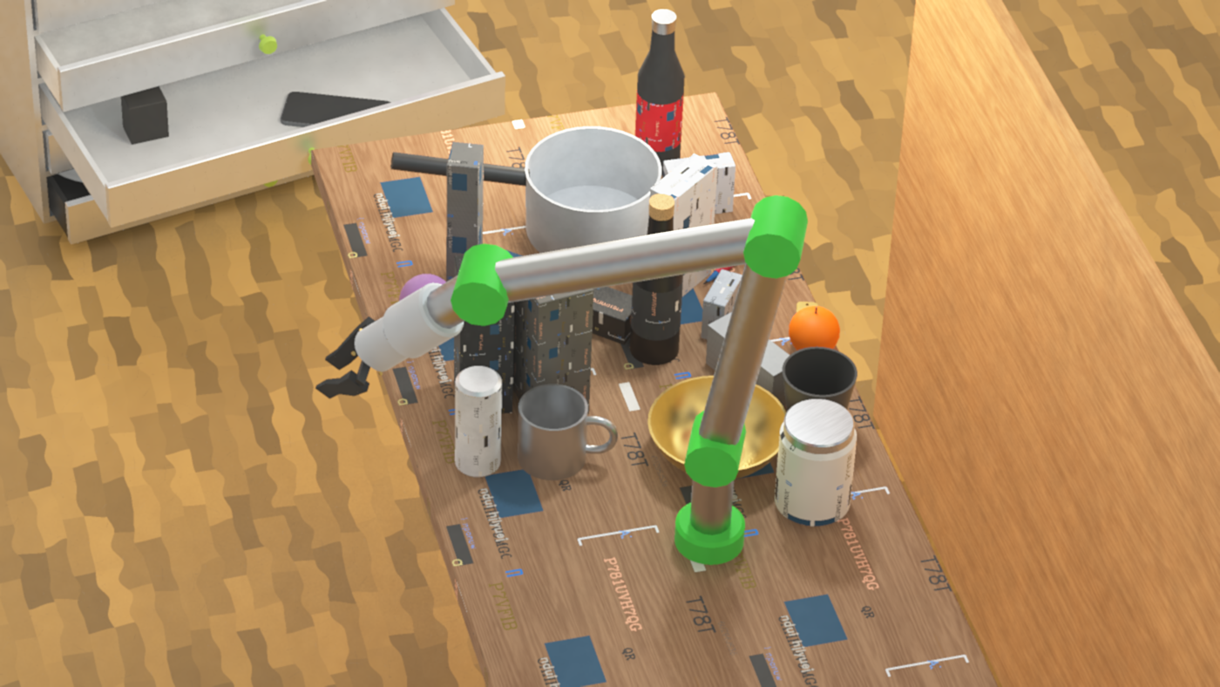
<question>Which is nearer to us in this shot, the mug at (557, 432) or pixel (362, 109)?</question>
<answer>the mug at (557, 432)</answer>
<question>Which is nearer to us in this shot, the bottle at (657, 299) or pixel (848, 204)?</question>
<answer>the bottle at (657, 299)</answer>
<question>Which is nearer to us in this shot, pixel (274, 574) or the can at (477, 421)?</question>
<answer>the can at (477, 421)</answer>
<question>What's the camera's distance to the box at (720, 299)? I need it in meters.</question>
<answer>4.55 m</answer>
